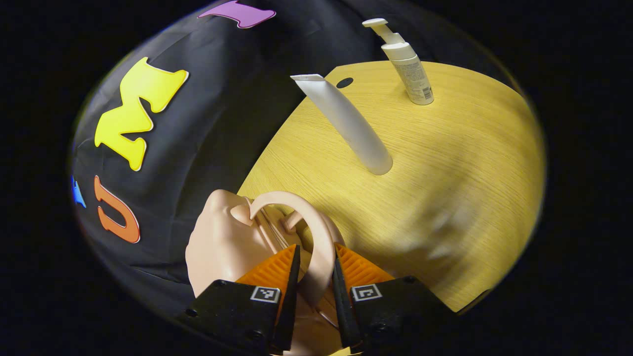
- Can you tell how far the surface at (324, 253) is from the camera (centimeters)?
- approximately 10.5 cm
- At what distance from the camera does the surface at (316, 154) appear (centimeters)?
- approximately 32.8 cm
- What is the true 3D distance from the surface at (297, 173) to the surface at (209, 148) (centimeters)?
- approximately 29.5 cm
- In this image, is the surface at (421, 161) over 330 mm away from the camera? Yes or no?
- no
